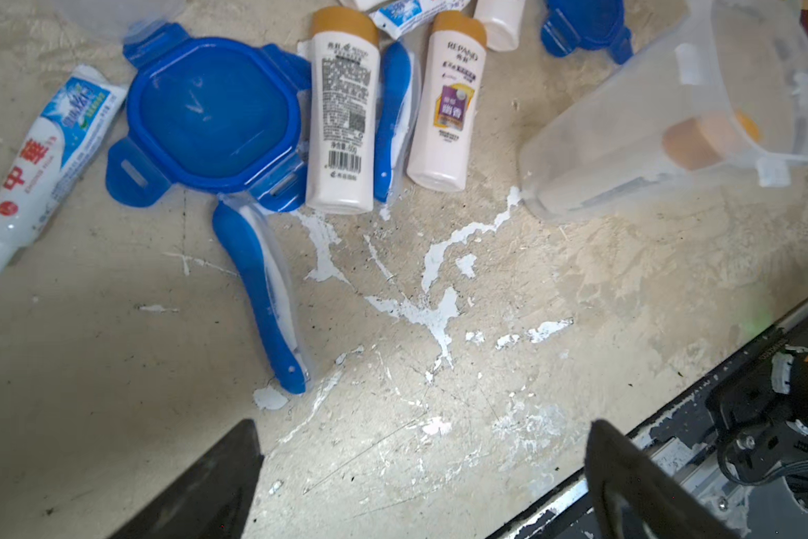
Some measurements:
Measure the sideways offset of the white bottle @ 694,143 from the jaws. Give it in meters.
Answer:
0.119 meters right.
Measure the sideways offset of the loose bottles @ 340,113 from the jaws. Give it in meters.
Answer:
0.047 meters left.
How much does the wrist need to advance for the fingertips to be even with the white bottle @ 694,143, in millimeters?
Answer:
93 millimeters.
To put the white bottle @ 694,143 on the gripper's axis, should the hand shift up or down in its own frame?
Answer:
Up.
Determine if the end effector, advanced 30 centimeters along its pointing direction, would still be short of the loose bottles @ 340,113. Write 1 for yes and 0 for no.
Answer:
0
